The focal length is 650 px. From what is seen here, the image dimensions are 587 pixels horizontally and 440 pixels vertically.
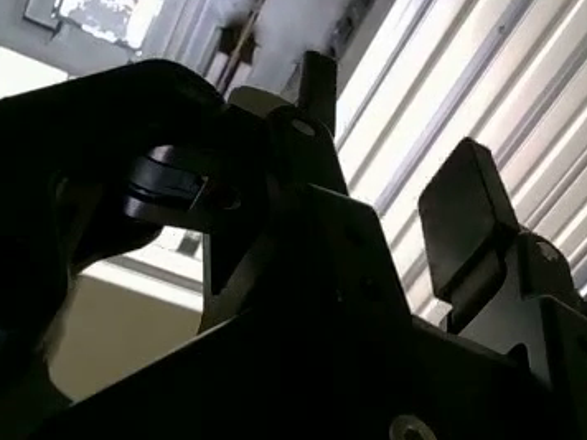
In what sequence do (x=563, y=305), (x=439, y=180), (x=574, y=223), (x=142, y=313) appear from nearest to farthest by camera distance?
(x=563, y=305) → (x=439, y=180) → (x=574, y=223) → (x=142, y=313)

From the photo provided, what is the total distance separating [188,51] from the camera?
0.275 m

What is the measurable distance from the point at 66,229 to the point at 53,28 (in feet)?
0.679

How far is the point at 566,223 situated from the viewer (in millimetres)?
345

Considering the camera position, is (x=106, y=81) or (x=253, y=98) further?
(x=253, y=98)

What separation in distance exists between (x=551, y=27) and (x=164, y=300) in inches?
9.98

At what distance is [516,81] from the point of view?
29.3cm

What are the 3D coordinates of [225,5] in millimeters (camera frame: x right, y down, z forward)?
(-28, -88, 265)

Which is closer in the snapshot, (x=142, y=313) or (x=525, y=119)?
(x=525, y=119)

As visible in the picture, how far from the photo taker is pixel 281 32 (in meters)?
0.272

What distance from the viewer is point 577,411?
76 millimetres

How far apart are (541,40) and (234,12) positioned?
0.137m

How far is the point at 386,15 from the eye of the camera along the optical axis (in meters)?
0.269

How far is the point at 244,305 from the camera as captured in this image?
97 mm

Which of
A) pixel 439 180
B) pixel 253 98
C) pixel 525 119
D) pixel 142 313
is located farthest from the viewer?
pixel 142 313

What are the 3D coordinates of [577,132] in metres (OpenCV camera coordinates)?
(0.141, -0.043, 0.310)

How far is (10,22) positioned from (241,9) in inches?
3.59

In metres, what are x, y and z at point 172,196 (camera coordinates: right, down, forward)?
(-0.019, -0.004, 0.104)

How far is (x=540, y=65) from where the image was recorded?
28.8 centimetres

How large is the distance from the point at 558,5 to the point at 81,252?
250 millimetres

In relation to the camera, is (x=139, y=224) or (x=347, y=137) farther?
(x=347, y=137)

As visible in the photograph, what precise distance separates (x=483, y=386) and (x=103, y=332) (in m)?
0.353

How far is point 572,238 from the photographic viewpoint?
35.0 centimetres
